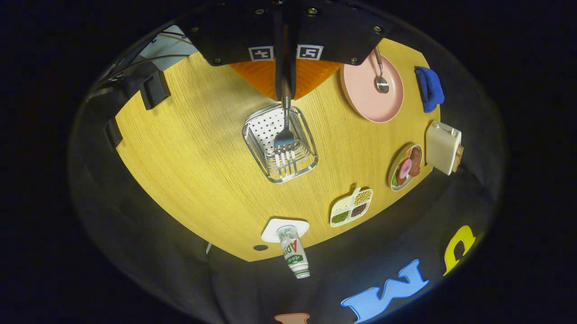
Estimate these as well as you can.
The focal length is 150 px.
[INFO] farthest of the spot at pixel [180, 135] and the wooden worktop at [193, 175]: the wooden worktop at [193, 175]
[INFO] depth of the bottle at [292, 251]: 11.9 in
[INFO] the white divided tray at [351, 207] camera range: 16.3 in
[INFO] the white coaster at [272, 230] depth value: 15.3 in
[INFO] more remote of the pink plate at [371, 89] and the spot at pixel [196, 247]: the spot at pixel [196, 247]
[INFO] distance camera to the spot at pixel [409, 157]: 15.1 in
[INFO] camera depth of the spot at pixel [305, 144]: 9.0 in
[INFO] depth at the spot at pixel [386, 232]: 16.8 in
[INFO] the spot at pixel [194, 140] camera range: 9.4 in
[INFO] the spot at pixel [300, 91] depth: 4.8 in
